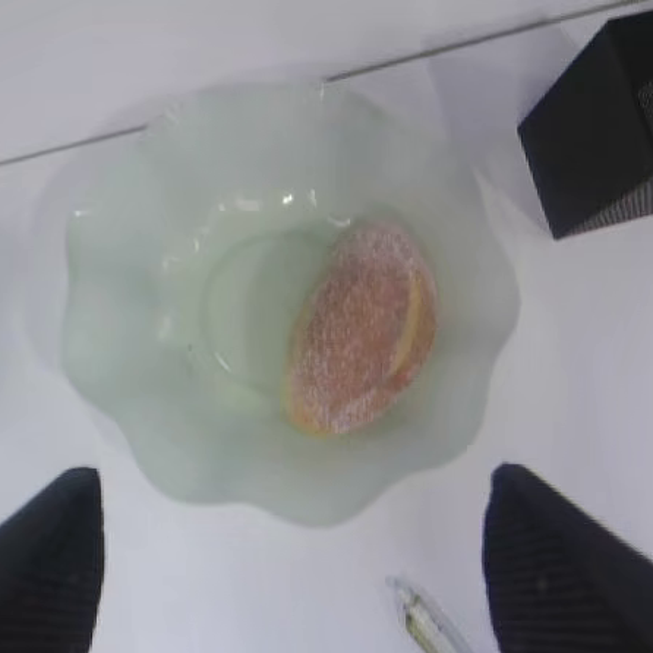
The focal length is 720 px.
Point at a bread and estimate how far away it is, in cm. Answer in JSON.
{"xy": [365, 328], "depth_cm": 33.2}
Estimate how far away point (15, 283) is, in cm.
39.5
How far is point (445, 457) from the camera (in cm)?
33.7
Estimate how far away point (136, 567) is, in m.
0.373
